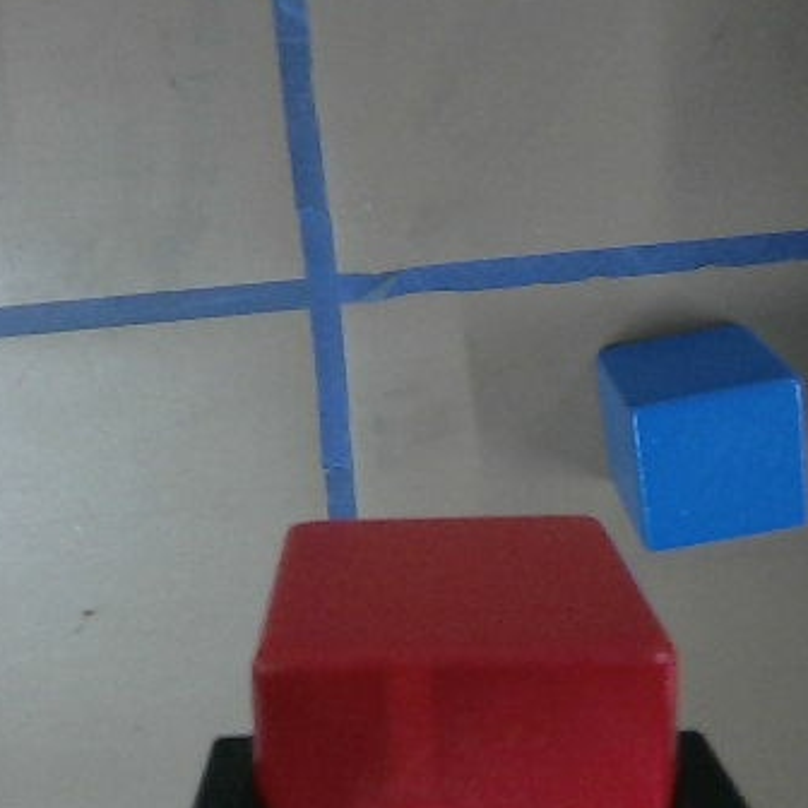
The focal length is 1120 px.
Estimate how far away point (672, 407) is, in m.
0.314
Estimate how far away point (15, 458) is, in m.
0.368
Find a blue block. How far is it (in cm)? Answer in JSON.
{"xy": [700, 405], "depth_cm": 31.4}
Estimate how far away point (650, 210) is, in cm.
34.2
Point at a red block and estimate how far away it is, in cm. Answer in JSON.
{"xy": [467, 679], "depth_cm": 12.9}
